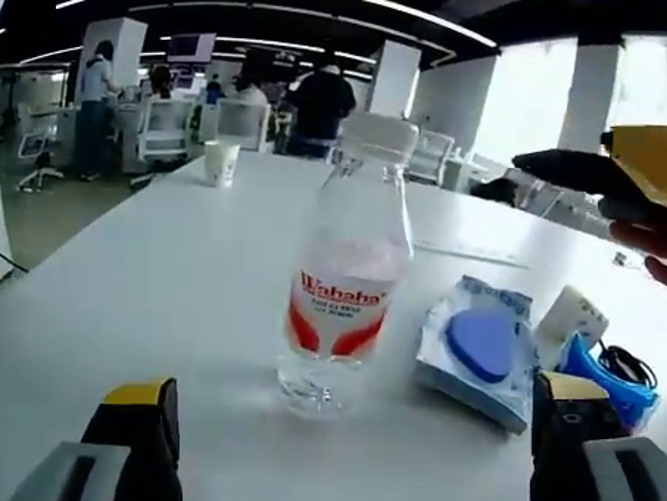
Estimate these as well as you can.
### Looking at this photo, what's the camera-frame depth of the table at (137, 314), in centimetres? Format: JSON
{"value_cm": 21.6}

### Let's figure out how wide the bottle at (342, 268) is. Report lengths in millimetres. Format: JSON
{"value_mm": 45}

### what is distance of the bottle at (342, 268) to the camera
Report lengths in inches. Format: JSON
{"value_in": 5.1}

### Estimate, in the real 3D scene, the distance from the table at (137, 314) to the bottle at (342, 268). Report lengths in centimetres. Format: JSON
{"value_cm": 19.9}

